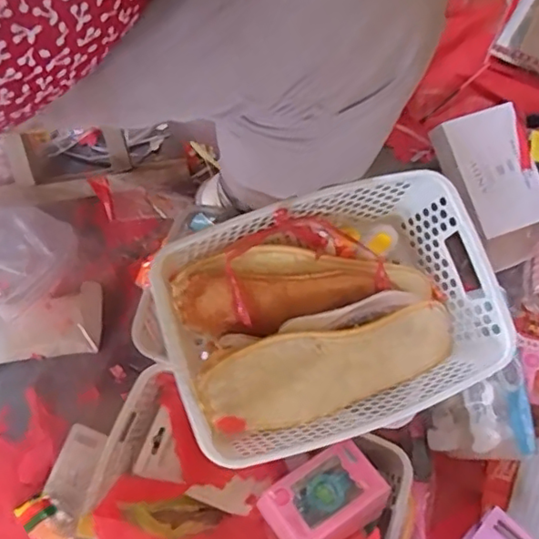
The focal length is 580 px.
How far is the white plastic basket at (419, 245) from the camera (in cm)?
53.7
